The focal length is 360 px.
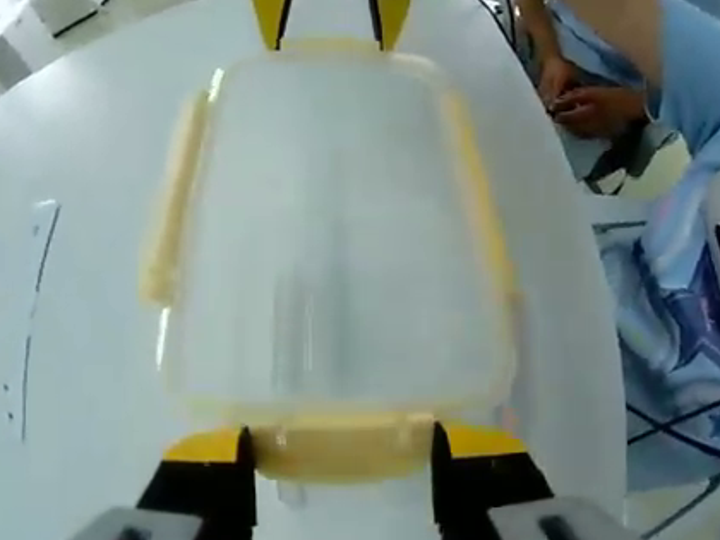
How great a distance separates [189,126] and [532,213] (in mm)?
261

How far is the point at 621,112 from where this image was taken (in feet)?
1.569

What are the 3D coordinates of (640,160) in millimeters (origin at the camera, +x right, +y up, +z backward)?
(662, 246, -628)

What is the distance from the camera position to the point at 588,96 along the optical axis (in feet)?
1.565

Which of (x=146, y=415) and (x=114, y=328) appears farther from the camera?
(x=114, y=328)

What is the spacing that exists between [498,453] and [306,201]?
0.192 meters

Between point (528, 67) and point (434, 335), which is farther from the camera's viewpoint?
point (528, 67)

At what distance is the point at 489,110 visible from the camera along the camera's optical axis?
319mm

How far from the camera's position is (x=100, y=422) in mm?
236

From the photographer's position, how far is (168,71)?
394mm

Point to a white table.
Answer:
[19,432]

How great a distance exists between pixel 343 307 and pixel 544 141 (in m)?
0.260

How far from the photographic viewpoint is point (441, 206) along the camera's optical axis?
0.706 feet

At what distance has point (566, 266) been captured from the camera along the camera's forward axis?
25.8 cm

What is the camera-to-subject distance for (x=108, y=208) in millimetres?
315

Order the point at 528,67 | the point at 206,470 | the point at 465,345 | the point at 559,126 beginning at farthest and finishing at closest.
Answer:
the point at 528,67
the point at 559,126
the point at 465,345
the point at 206,470

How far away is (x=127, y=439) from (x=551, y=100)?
0.795m

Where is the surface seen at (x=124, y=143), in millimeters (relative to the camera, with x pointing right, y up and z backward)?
(-283, 152, -349)

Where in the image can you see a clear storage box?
[328, 244]
